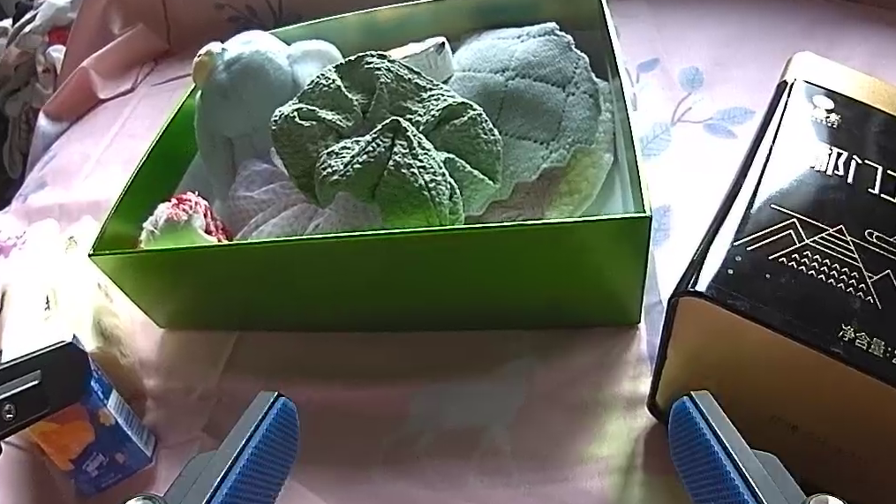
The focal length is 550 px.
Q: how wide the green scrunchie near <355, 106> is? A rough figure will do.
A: 0.10 metres
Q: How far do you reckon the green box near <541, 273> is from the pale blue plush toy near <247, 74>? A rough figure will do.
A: 0.20 metres
